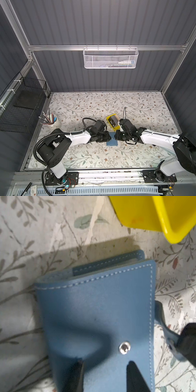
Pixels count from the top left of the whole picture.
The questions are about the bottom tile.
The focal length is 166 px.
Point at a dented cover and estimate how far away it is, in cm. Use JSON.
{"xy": [98, 308], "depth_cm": 8.7}
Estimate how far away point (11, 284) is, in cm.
8.0
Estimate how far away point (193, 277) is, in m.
0.185
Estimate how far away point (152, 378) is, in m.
0.123
